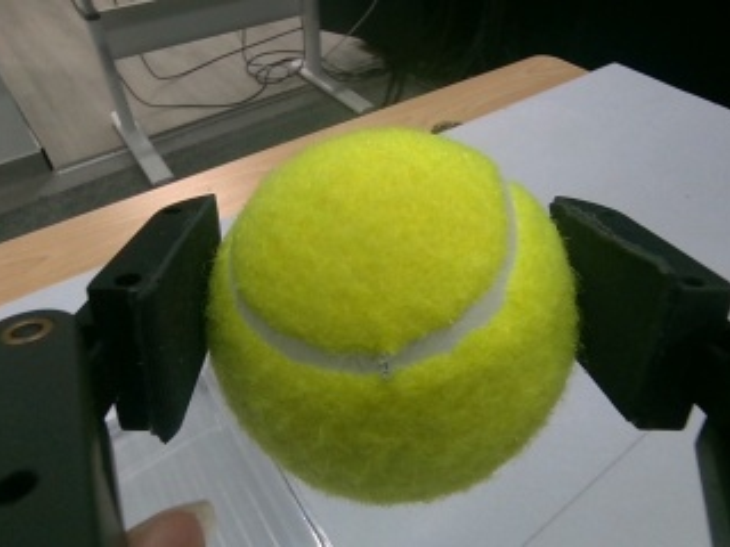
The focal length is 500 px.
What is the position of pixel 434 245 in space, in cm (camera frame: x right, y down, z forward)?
(1.1, -0.4, 7.9)

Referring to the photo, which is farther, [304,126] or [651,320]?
[304,126]

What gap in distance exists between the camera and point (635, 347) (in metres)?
0.085

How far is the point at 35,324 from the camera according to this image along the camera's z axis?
0.074 metres

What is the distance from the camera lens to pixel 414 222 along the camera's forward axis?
80 millimetres

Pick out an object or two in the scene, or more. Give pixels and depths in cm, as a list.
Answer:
- yellow tennis ball (391, 308): 7.6 cm

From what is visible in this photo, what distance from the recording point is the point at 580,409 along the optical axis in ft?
0.929

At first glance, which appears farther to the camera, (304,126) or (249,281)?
(304,126)

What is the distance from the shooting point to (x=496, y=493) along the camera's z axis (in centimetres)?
24.7

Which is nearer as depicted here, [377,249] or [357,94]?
[377,249]

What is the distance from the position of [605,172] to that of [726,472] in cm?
43.1

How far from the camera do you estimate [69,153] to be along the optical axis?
1.609 m

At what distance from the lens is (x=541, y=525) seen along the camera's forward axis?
0.238 metres

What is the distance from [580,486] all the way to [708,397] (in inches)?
7.98

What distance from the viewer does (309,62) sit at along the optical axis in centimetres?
192.2

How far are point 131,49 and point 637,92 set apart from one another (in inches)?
59.31

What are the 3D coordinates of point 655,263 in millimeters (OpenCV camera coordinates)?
(47, -2, 81)

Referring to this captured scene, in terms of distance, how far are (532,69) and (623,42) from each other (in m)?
0.685
